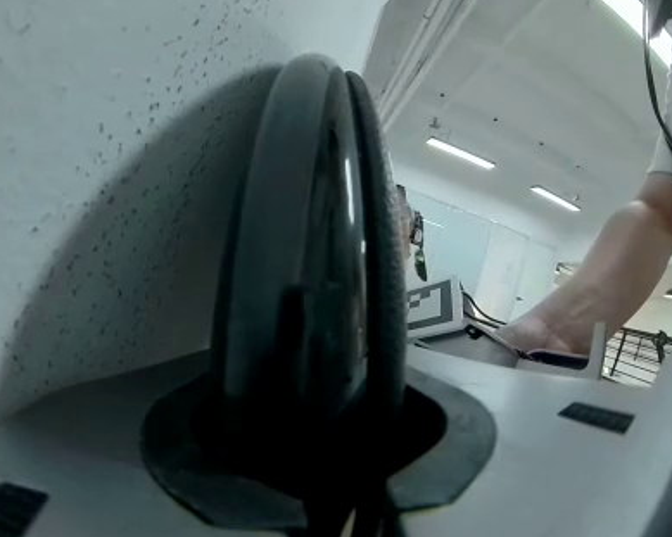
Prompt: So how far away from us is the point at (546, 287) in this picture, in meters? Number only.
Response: 5.17

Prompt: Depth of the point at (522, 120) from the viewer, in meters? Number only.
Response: 3.25

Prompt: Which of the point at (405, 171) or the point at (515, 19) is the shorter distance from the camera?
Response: point at (515, 19)

